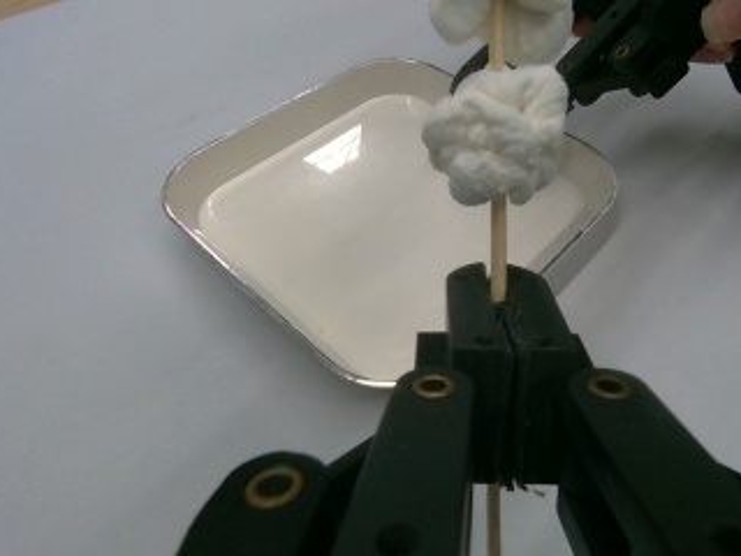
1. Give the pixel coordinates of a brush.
I can't spot any brush.
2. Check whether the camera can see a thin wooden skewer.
Yes
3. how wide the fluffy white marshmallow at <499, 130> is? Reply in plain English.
I'd estimate 2.8 centimetres.
